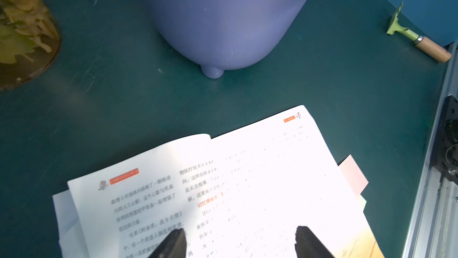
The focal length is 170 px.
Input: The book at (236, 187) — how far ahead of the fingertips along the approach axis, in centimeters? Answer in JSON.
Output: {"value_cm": 9.2}
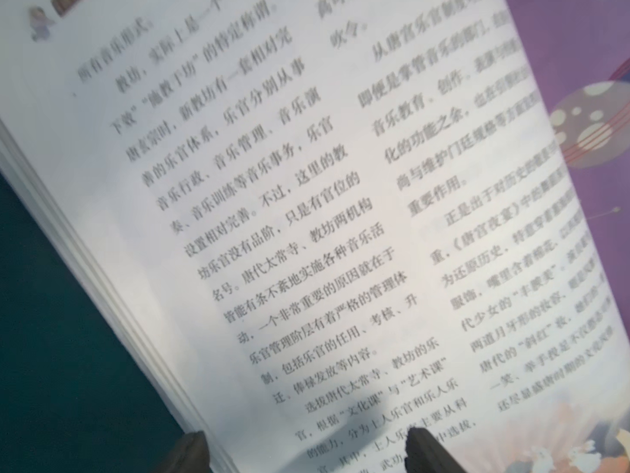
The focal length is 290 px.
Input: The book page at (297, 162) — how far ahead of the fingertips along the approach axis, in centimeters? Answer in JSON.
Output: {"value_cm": 2.6}
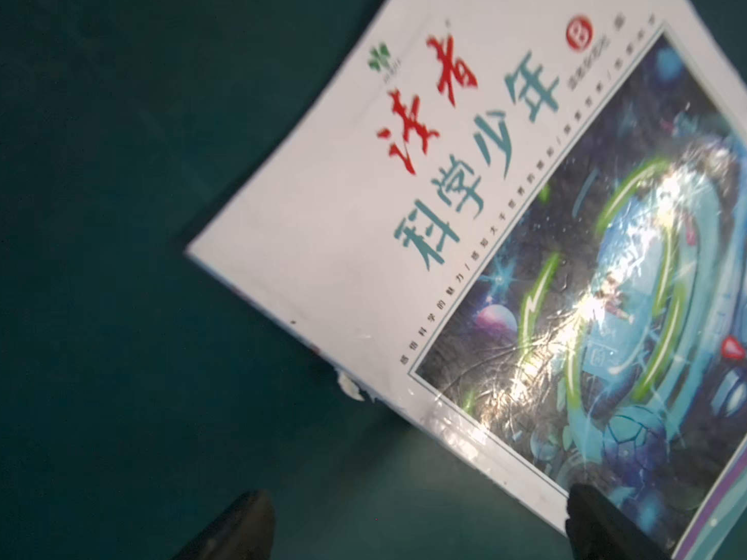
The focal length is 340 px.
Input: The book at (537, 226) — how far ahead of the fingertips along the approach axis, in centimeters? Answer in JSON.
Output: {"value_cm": 6.8}
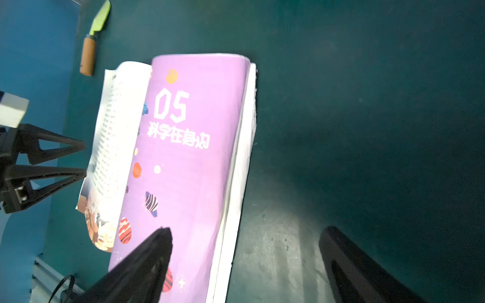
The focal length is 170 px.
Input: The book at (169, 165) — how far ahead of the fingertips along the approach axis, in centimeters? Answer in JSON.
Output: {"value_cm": 9.6}
